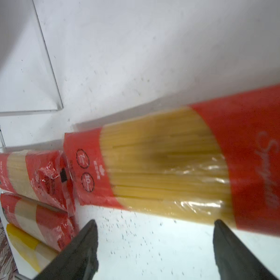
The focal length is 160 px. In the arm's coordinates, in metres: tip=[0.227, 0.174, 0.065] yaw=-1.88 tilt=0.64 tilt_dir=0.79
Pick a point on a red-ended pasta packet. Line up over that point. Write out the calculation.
Red-ended pasta packet: pixel (175, 165)
Where the gripper would land: (177, 200)
Error right in the image: about -0.002 m
Error up in the image: about 0.027 m
Image right, in the arm's axes = (cos(yaw), sin(yaw)) = (cos(-1.88), sin(-1.88)) = (-0.304, -0.953)
Image up, in the arm's axes = (-sin(yaw), cos(yaw)) = (0.953, -0.304)
Move = error right * image right + error up * image up = -0.002 * (-0.304, -0.953) + 0.027 * (0.953, -0.304) = (0.026, -0.006) m
New position = tip + move = (0.227, 0.174) + (0.026, -0.006) = (0.253, 0.168) m
Length of the move = sqrt(0.026^2 + (-0.006)^2) = 0.027 m
Already lined up (within 0.02 m)? 0.027 >= 0.02, so no
